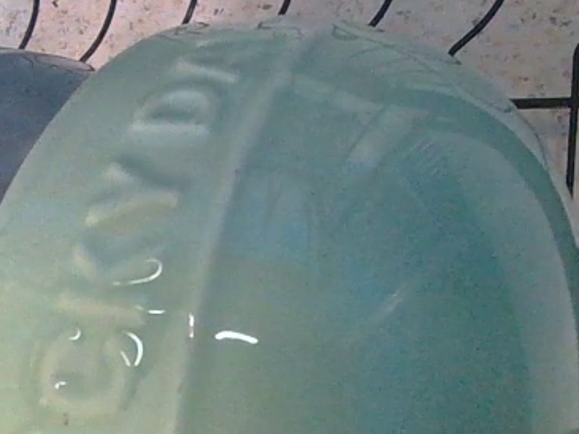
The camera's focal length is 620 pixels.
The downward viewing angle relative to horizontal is 70°.
